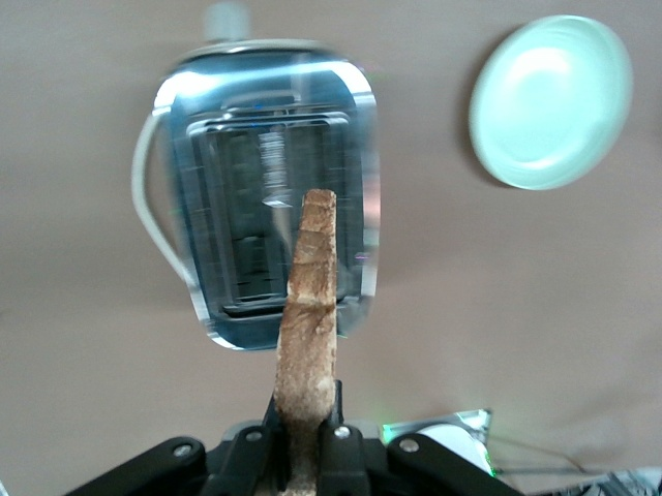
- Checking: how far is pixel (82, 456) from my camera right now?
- About 58.8 centimetres.
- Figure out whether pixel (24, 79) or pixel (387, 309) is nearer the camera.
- Pixel (24, 79).
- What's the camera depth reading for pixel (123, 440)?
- About 59.0 centimetres.
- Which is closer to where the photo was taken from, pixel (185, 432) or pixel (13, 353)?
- Pixel (13, 353).
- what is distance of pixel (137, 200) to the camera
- About 46.0 centimetres.
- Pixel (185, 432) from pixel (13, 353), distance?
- About 25.2 centimetres.
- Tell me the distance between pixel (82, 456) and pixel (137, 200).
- About 41.0 centimetres.
